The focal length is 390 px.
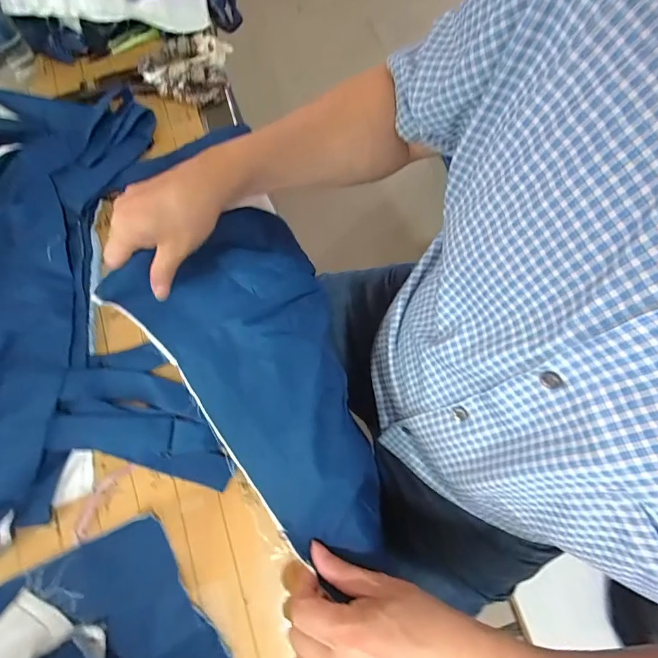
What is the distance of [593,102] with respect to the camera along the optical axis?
19.6 centimetres

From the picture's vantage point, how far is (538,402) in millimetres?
243

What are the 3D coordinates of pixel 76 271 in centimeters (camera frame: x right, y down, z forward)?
(-23.7, -5.3, 35.7)

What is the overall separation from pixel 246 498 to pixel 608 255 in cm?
29.4

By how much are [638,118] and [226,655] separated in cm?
41.0

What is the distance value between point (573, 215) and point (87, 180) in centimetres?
41.0

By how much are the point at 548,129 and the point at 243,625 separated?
0.386m

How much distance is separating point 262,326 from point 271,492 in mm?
140

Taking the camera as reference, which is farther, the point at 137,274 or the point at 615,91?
the point at 137,274

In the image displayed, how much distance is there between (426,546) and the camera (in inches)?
18.02

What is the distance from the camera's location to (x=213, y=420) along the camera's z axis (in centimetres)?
32.6

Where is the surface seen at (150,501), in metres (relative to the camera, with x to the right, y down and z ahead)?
(-0.146, 0.141, 0.309)

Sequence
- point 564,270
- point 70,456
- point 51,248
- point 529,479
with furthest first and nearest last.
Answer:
point 51,248 → point 70,456 → point 529,479 → point 564,270

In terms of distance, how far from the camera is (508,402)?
0.260m

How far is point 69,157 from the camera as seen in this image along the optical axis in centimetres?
37.2

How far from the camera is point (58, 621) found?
274 mm

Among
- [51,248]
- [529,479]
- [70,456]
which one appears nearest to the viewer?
[529,479]

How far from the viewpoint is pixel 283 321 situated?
0.359 meters

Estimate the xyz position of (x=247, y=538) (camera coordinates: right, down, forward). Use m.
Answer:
(-0.066, 0.169, 0.307)

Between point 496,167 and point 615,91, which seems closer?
point 615,91

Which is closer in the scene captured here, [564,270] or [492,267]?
[564,270]

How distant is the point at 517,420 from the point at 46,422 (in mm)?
355

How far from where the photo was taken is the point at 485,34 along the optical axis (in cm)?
24.3
